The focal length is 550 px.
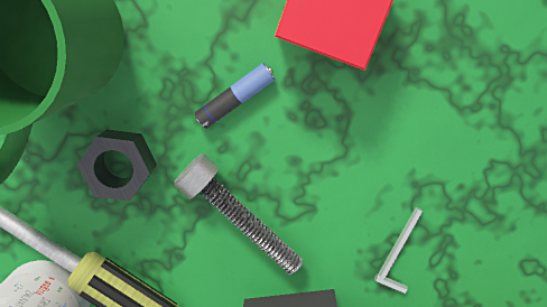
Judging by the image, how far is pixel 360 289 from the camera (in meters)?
0.315

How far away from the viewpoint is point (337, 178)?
0.975ft

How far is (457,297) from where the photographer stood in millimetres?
314

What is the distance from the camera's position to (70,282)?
29.4cm

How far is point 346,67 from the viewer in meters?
0.282

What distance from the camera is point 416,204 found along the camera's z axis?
0.985ft

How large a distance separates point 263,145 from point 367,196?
2.49 inches

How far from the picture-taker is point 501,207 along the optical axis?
299 millimetres

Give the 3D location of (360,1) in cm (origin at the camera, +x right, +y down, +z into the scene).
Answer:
(3.7, -6.4, 23.2)

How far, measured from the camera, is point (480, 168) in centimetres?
29.4

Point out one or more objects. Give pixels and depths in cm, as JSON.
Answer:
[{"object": "battery", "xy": [234, 95], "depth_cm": 27.6}, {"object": "bolt", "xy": [234, 211], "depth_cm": 28.8}, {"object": "nut", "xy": [107, 179], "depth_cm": 29.0}, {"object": "hex key", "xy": [395, 253], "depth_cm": 30.4}, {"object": "mug", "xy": [11, 54], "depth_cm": 28.0}]

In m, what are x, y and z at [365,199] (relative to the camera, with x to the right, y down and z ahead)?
(0.051, 0.025, 0.300)
